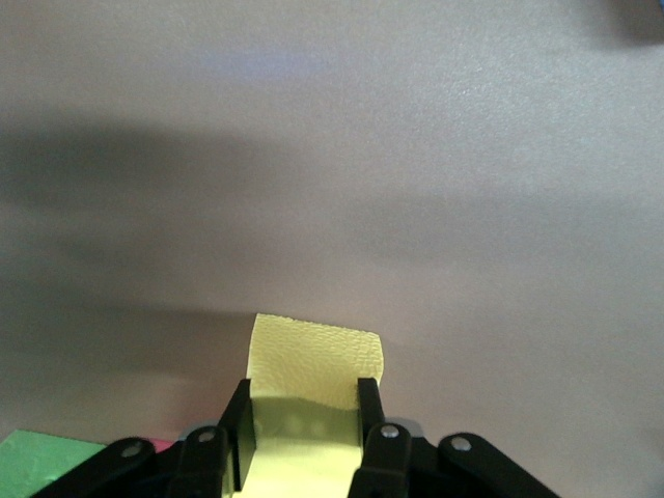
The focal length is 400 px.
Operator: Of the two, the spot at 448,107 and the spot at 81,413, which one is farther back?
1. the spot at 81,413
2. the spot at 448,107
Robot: 1. the spot at 81,413
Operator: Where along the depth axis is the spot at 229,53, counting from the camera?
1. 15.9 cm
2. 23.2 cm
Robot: 1. 15.9 cm
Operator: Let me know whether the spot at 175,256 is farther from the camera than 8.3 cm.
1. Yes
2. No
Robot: 1. Yes
